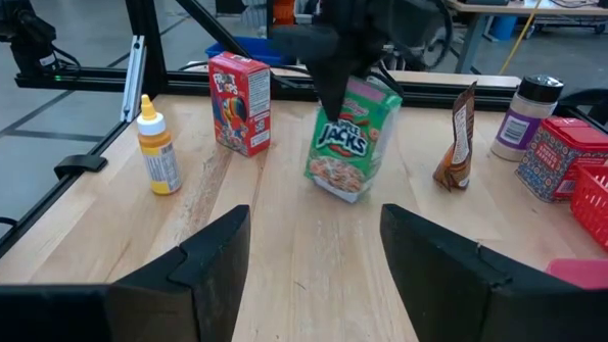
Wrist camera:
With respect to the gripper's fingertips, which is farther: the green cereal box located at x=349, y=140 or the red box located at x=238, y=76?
The red box.
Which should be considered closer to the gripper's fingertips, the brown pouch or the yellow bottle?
The yellow bottle.
